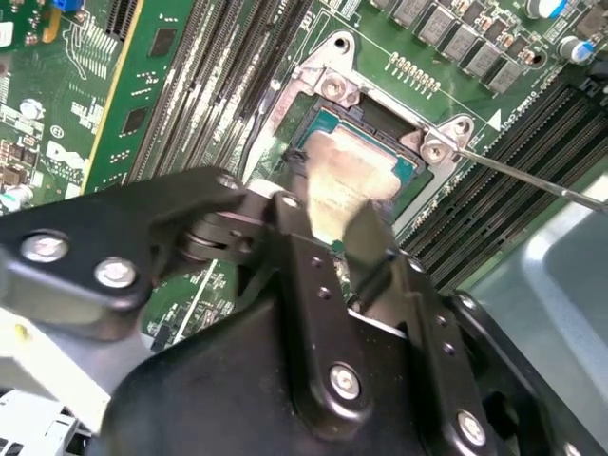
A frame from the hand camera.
### How far from the camera would you say the spot at (252, 326) is? In cm, please. Number only.
7.2

### Range to the spot at (19, 52)? In cm, please. Number only.
13.7

### From the camera, how far is the spot at (524, 332)? In cm, please. Number only.
15.5

### Depth estimate for the cpu at pixel (351, 161), please. In cm, please. Number only.
14.8

### How far does the spot at (398, 17) sit from the cpu at pixel (351, 161)? In cm, please. Number only.
5.2

### How far away from the viewer does the spot at (576, 77) sit? In cm, please. Number only.
13.1

### What depth does the camera see the spot at (146, 161) at? In cm, please. Number only.
15.4

### Which of the spot at (235, 336) or the spot at (398, 17) is the shorter distance from the camera?
spot at (235, 336)

